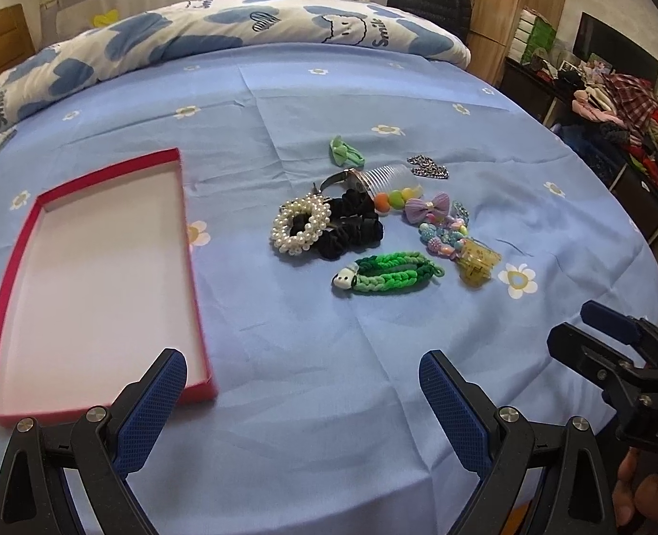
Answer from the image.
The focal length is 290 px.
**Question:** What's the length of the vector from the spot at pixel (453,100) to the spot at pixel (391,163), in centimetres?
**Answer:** It comes to 43.0 cm.

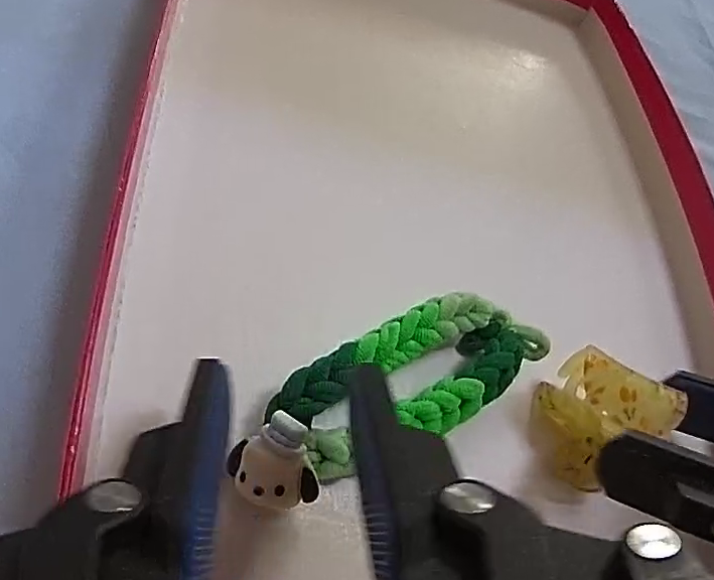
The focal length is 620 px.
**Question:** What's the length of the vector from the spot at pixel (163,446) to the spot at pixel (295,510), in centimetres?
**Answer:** It comes to 5.9 cm.

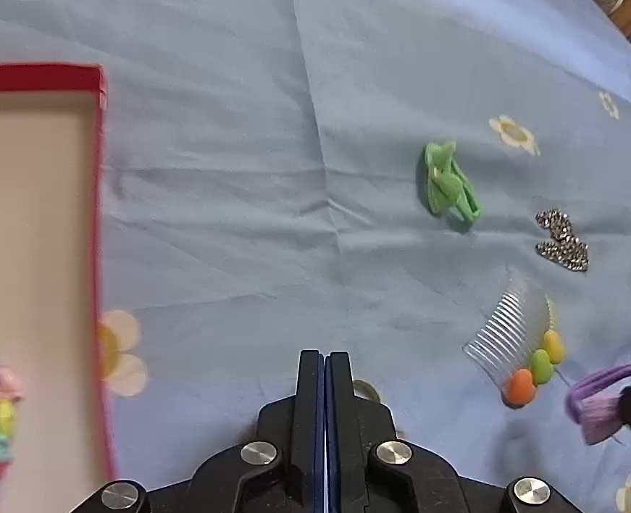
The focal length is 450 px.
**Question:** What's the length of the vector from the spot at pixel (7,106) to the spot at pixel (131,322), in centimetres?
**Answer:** It comes to 13.2 cm.

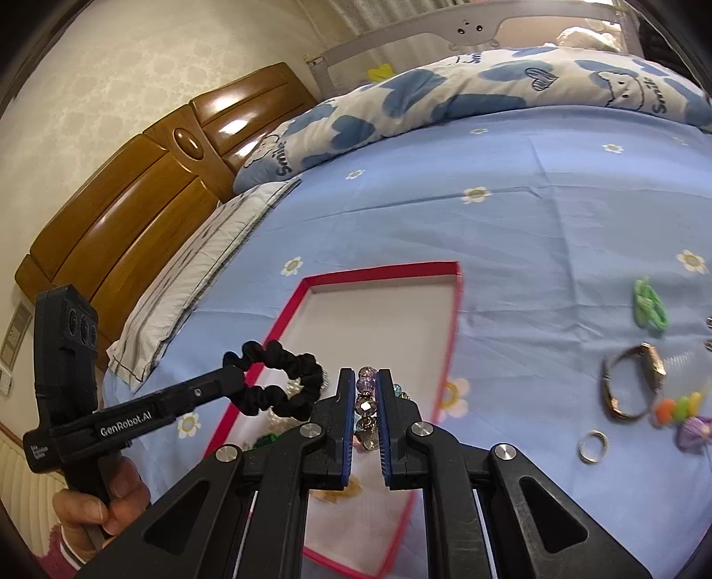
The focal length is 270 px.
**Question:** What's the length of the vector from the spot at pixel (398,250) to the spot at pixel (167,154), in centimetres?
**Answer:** It comes to 106.3 cm.

